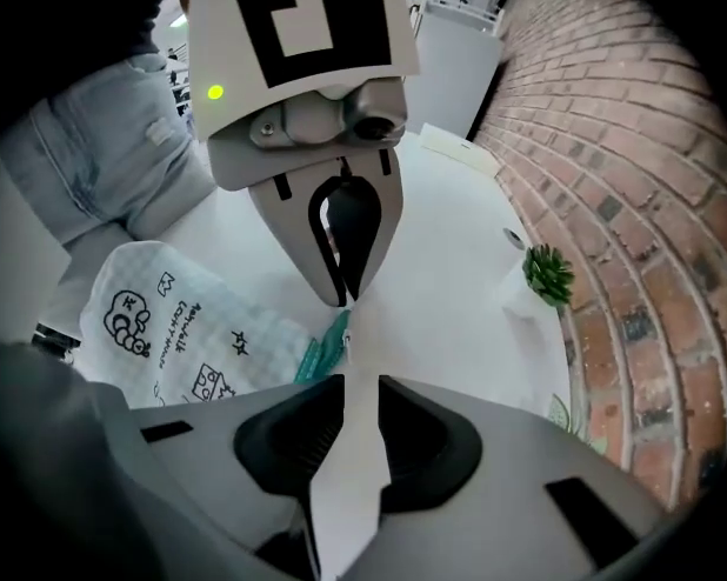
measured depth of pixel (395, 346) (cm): 14
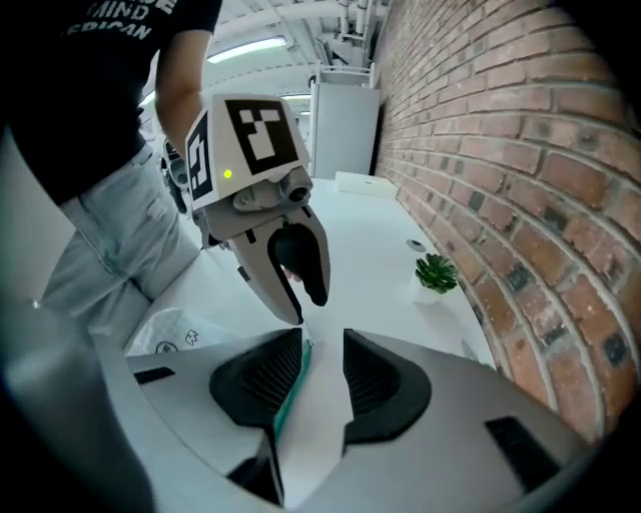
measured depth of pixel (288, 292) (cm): 14
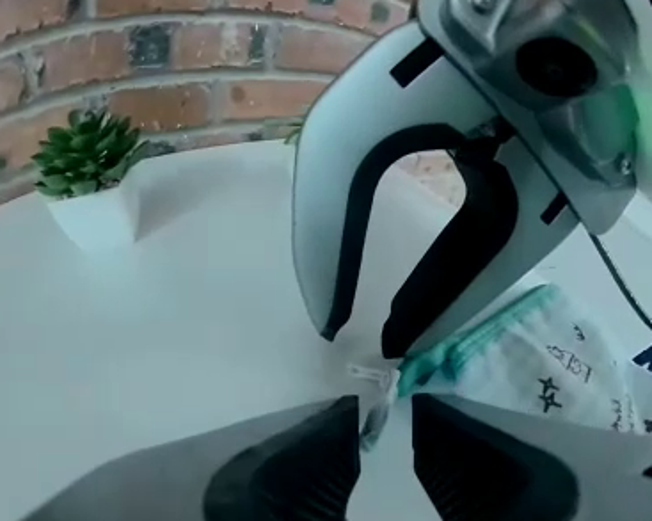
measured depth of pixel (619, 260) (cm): 41
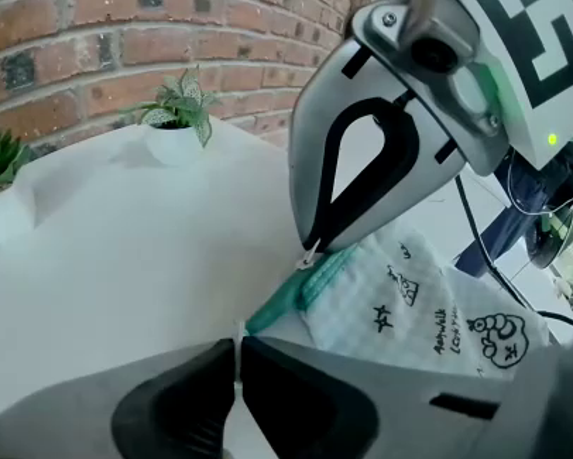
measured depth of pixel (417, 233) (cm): 19
